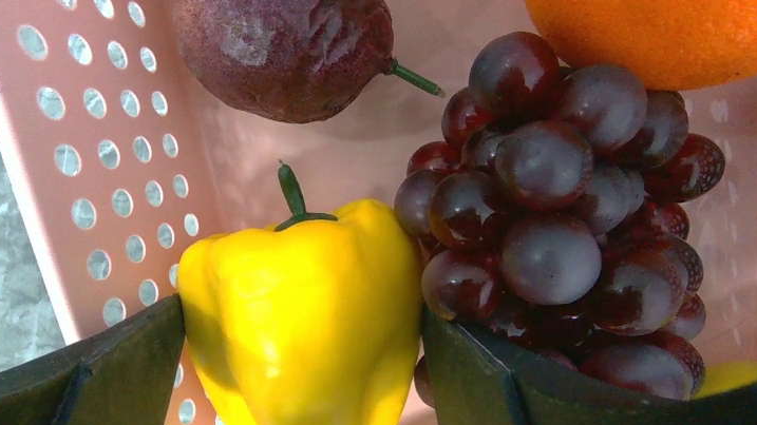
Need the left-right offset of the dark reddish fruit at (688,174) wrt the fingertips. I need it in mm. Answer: Right: 96 mm
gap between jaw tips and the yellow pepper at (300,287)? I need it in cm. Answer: 4.1 cm
